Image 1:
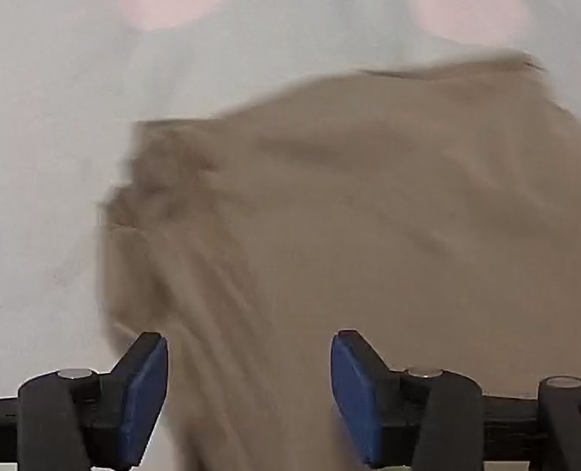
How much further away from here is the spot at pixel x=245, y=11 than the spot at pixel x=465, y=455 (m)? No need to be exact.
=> 0.27 m.
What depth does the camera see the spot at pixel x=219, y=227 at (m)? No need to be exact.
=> 0.26 m.
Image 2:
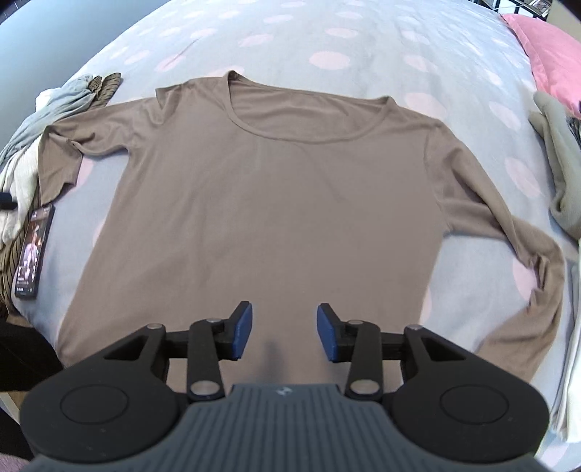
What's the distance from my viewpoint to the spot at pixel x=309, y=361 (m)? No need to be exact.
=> 0.22 m.
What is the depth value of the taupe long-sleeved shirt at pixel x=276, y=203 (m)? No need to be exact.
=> 0.28 m.
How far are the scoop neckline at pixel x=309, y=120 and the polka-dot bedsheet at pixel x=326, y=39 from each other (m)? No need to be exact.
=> 0.28 m.
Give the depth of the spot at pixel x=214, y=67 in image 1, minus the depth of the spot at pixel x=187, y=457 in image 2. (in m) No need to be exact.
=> 0.29 m.
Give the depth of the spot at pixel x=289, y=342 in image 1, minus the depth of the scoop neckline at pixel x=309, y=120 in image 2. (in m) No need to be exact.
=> -0.08 m.
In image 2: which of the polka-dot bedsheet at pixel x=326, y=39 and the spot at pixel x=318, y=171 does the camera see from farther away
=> The polka-dot bedsheet at pixel x=326, y=39.
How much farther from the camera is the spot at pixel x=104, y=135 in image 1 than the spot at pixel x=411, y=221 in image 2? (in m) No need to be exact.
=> 0.04 m.
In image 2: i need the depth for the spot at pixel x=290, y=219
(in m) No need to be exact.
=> 0.27 m.
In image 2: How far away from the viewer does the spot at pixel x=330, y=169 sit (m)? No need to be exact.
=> 0.29 m.
